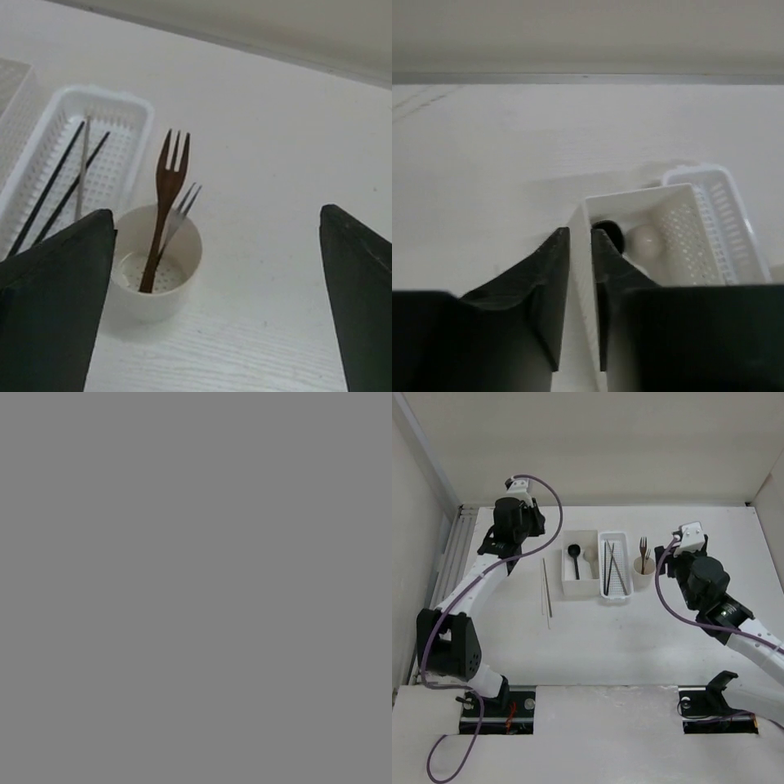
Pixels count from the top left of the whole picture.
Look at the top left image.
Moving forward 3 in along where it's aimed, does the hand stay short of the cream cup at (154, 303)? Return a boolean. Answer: False
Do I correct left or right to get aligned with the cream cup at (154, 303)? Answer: Left.
